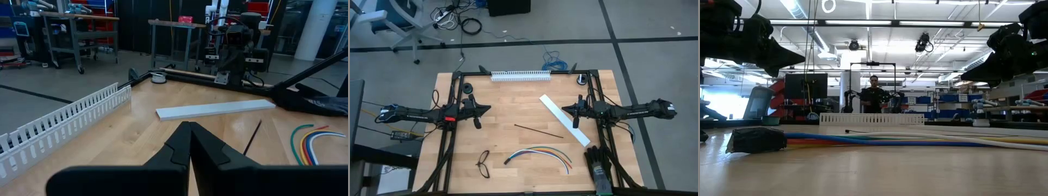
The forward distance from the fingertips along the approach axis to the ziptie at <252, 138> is 25.7 cm.
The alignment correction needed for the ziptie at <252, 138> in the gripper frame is 16.8 cm to the right and 16.8 cm down.
